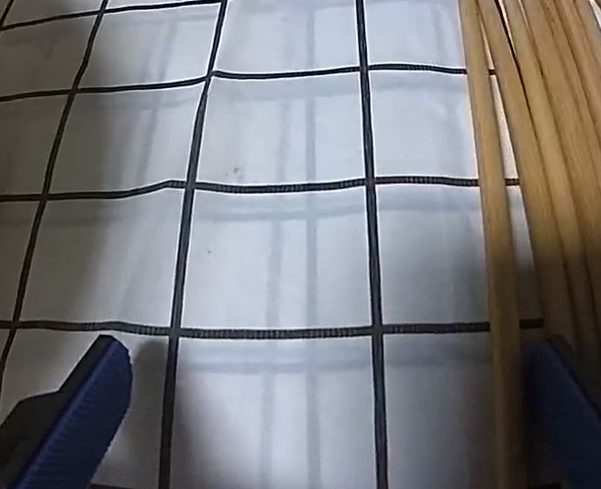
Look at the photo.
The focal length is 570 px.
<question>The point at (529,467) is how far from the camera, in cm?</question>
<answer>10.7</answer>
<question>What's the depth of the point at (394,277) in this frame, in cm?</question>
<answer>13.0</answer>
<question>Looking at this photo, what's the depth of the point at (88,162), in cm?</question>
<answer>15.4</answer>
